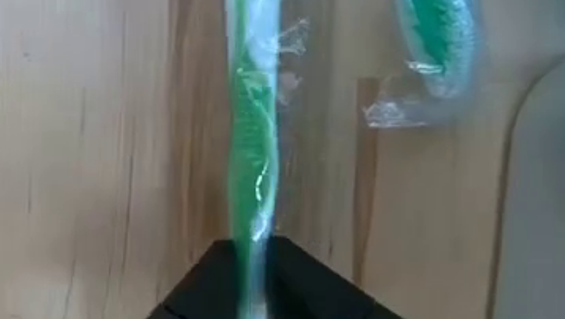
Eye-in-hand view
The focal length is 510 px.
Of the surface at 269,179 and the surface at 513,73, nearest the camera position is the surface at 269,179.
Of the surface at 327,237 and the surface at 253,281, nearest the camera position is the surface at 253,281.
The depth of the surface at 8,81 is 10.2 centimetres.
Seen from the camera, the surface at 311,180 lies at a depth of 12.0 centimetres.
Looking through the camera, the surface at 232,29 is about 10.6 centimetres away.
